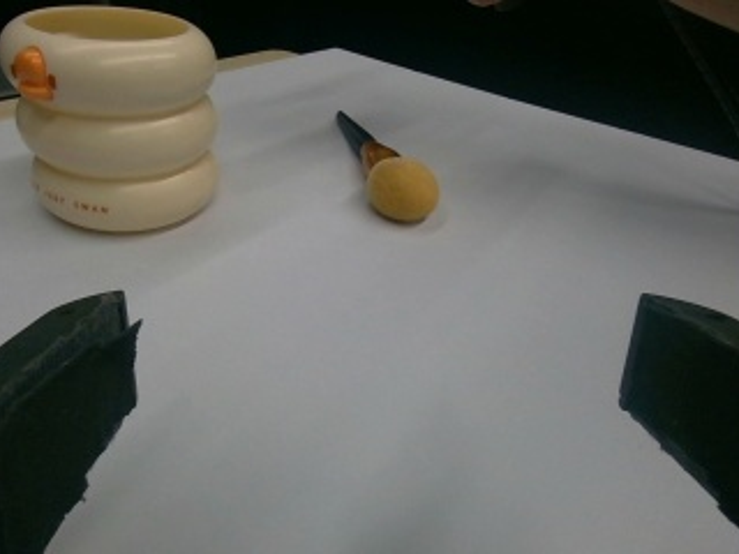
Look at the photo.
Q: Say which is more distant from the camera: the spot at pixel x=257, y=199 or the spot at pixel x=15, y=255.
A: the spot at pixel x=257, y=199
Q: Straight-line distance, the spot at pixel x=615, y=432 to the spot at pixel x=573, y=340, in millimeters?
A: 56 millimetres
Q: What's the distance to the spot at pixel x=573, y=340 from the camera position, in millimeters?
A: 263 millimetres
Q: Please report the distance between the lens and the spot at pixel x=271, y=324. Give it in millimeters.
A: 234 millimetres
Q: Which is the more distant of the spot at pixel x=266, y=81 and the spot at pixel x=615, y=432?
A: the spot at pixel x=266, y=81
Q: Estimate the true distance between the spot at pixel x=15, y=255 and the spot at pixel x=266, y=81. Give it in millimeters.
A: 341 millimetres
Q: From the camera, how far is the spot at pixel x=659, y=386, in millimeters?
A: 84 millimetres
Q: distance from the spot at pixel x=257, y=199 to the spot at pixel x=271, y=324, in millimeters?
A: 119 millimetres
